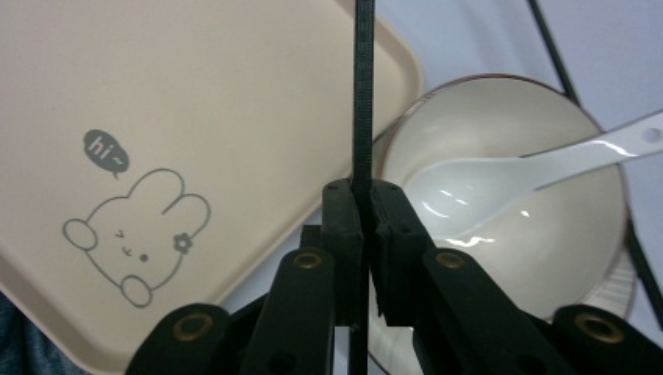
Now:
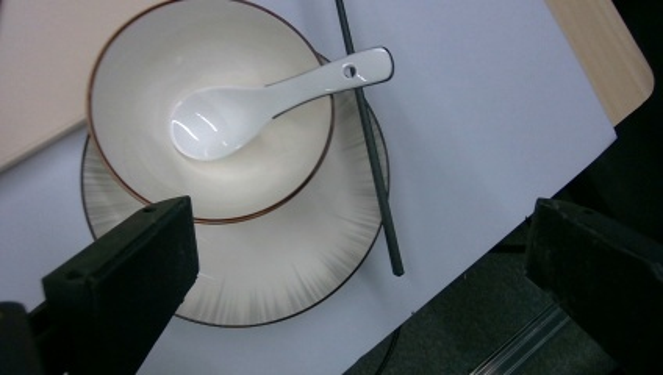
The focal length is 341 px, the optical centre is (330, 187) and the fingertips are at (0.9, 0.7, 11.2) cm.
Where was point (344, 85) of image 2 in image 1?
[645, 150]
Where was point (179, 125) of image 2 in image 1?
[419, 202]
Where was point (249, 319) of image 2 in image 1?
out of view
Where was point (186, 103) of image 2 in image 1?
[419, 181]
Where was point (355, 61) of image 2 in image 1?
[656, 125]
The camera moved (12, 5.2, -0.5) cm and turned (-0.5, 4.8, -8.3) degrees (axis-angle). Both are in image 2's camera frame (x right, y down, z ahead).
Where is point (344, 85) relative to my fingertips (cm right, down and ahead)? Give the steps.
Same point in image 1: (645, 150)
Lens distortion: small
Without the rotation = (645, 150) rotated by (0.5, -4.8, 8.3) degrees = (598, 190)
Disparity in x = 598 - 344 = 254 px
Pixels from centre = 598 - 330 = 268 px
Depth = (focal length × move right - pixels from centre × move ahead) / disparity = (341 × 12 - 268 × (-0.5)) / 254 = (4092 - (-134)) / 254 = 4226 / 254 = 16.6 cm
Right of the camera = (x - centre x) × depth / focal length = (344 - 330) × 16.6 / 341 = 0.7 cm
Down from the camera = (y - centre y) × depth / focal length = (85 - 187) × 16.6 / 341 = -5.0 cm
Offset = (right, down, depth) - fingertips = (0.7, -5.0, 16.6) - (0.9, 0.7, 11.2) = (-0.2, -5.7, 5.4) cm
Would closing now pinch that exact spot? no
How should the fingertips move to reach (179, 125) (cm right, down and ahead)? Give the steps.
Same point in image 1: (419, 202)
Lens distortion: small
Without the rotation = (419, 202) rotated by (0.5, -4.8, 8.3) degrees = (386, 209)
Disparity in x = 386 - 179 = 207 px
Pixels from centre = 386 - 330 = 56 px
Depth = (focal length × move right - pixels from centre × move ahead) / disparity = (341 × 12 - 56 × (-0.5)) / 207 = (4092 - (-28)) / 207 = 4120 / 207 = 19.9 cm
Right of the camera = (x - centre x) × depth / focal length = (179 - 330) × 19.9 / 341 = -8.8 cm
Down from the camera = (y - centre y) × depth / focal length = (125 - 187) × 19.9 / 341 = -3.6 cm
Offset = (right, down, depth) - fingertips = (-8.8, -3.6, 19.9) - (0.9, 0.7, 11.2) = (-9.7, -4.3, 8.7) cm
Would closing now pinch that exact spot? no
